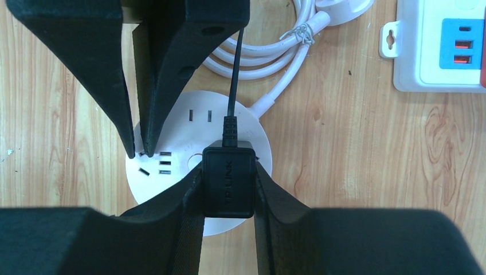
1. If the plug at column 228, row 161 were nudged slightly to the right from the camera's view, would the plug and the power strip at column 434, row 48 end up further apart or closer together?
closer together
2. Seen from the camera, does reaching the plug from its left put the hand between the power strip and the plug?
no
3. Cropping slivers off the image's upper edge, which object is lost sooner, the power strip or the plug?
the power strip
